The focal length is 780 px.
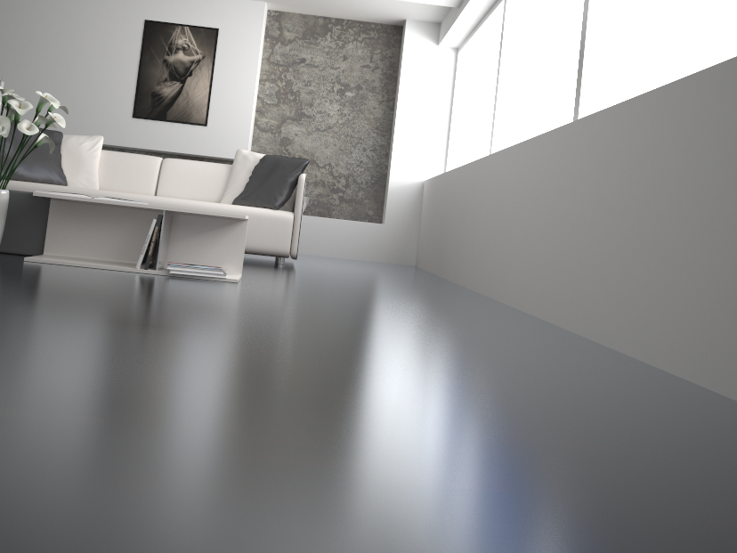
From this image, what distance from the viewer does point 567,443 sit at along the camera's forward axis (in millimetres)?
1327

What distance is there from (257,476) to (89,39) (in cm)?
759

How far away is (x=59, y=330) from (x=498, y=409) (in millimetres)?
1020

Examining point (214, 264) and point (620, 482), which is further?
point (214, 264)

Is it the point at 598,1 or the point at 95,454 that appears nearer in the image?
the point at 95,454

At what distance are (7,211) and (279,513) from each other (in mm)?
3453

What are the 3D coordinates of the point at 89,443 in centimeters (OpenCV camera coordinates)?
(-36, 21, 103)

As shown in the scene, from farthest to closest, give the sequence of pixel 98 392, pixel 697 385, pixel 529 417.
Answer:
pixel 697 385 → pixel 529 417 → pixel 98 392

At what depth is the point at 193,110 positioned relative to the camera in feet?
25.3

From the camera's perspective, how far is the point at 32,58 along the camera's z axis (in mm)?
7567

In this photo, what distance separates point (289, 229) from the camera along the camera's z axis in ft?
18.0

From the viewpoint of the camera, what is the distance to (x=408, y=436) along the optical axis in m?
1.25

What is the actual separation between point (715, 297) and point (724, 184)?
295 mm

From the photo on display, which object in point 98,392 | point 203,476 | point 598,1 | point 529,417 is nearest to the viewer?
point 203,476

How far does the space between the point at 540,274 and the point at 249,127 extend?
15.8ft

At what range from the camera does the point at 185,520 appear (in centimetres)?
82

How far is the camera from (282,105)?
8.04 metres

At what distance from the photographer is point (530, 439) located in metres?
1.33

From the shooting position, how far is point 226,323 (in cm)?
227

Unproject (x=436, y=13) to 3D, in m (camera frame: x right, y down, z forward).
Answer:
(0.67, -2.58, 7.48)

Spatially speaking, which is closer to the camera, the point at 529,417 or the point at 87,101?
the point at 529,417

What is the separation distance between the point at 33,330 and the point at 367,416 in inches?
34.9

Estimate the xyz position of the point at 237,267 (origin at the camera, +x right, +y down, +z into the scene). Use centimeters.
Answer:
(-66, -5, 394)
